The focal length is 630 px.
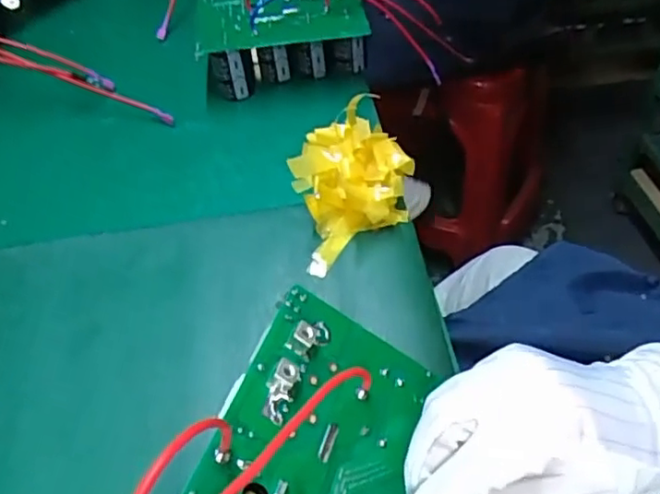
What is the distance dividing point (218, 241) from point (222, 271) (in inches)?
1.15

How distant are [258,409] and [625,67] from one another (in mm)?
1565

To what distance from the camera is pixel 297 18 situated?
1.918ft

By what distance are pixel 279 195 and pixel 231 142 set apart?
0.250 ft

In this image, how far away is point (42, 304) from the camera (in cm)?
43.2

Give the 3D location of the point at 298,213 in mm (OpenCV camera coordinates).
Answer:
(-24, -26, 492)

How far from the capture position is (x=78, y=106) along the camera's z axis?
1.927ft

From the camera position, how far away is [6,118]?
595 millimetres

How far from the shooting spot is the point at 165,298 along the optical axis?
43.0cm

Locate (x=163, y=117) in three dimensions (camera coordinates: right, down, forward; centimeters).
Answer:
(-14.7, -11.5, 56.9)

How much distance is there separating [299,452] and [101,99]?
1.385ft

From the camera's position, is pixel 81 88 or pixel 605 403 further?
pixel 81 88

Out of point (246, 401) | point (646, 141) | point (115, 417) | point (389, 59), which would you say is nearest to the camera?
point (246, 401)

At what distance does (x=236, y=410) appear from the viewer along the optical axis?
274 mm

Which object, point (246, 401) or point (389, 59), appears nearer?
point (246, 401)

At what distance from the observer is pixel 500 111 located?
41.33 inches

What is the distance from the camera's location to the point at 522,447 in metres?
0.245

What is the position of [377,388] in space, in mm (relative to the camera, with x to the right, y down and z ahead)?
(24, 72, 316)

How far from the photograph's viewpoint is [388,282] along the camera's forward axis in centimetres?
43.2

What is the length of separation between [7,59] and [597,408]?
54.6 centimetres

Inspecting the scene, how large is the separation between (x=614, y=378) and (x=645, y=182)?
114.7cm

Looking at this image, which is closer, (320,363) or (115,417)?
(320,363)

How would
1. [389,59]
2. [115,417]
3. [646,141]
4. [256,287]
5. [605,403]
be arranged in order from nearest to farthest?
1. [605,403]
2. [115,417]
3. [256,287]
4. [389,59]
5. [646,141]
